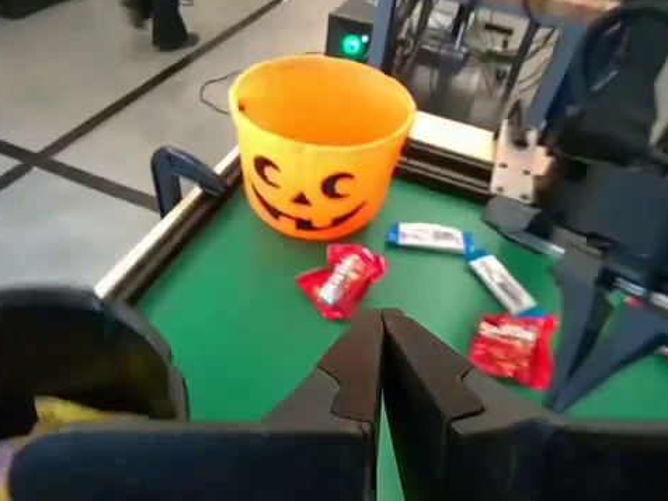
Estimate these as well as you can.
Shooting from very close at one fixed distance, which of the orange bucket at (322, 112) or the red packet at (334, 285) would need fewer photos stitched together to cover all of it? The red packet.
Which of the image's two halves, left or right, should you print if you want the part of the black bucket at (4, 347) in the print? Left.
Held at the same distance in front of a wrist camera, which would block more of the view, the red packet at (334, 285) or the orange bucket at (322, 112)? The orange bucket.
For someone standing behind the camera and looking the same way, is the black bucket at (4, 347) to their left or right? Left.
